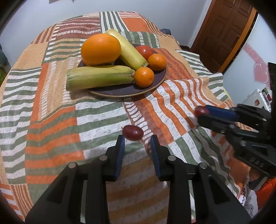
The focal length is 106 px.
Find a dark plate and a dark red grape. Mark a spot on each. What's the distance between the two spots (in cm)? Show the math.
Dark plate: pixel (119, 92), depth ≈ 16.7 cm
Dark red grape: pixel (133, 132), depth ≈ 13.0 cm
Difference in the image plane ≈ 6.2 cm
Depth difference = 16.7 - 13.0 = 3.7 cm
Straight-line distance = √(difference in the image plane² + depth difference²) = √(6.2² + 3.7²) = 7.2 cm
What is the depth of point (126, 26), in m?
0.338
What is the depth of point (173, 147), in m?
0.133
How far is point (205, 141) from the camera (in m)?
0.139
